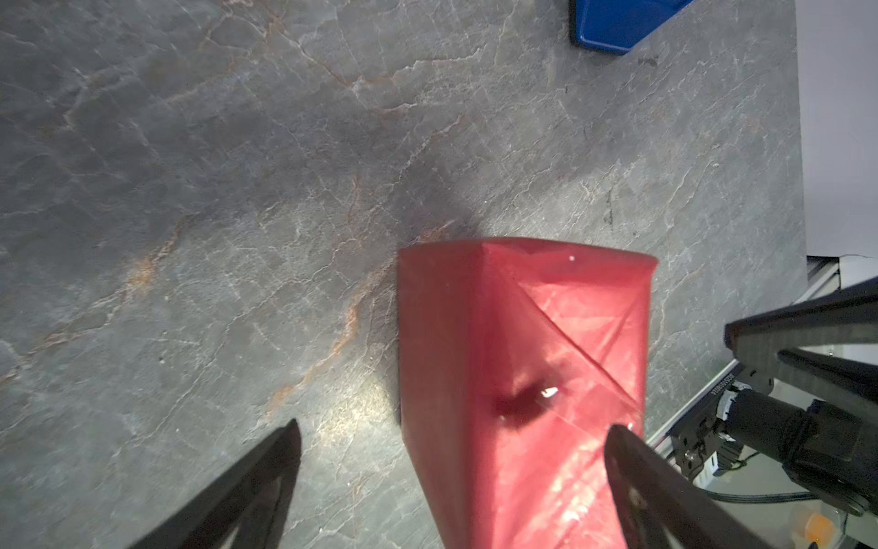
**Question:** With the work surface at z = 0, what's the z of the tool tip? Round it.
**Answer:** 13cm.

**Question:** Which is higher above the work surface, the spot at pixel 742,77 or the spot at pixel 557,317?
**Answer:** The spot at pixel 557,317.

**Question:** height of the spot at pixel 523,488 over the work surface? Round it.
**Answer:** 13cm.

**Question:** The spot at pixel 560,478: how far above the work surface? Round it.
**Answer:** 13cm.

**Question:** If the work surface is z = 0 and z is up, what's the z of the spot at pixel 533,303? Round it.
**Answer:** 13cm.

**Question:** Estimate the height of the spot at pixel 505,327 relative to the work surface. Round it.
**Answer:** 13cm.

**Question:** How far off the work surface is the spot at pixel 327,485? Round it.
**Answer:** 0cm.

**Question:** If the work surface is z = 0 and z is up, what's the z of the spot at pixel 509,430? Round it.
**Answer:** 13cm.

